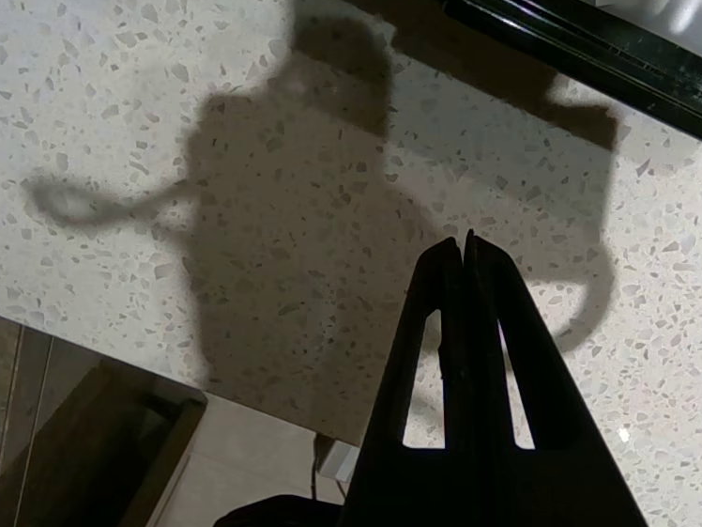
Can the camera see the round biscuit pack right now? no
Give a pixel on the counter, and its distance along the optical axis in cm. (47, 86), 18.5 centimeters
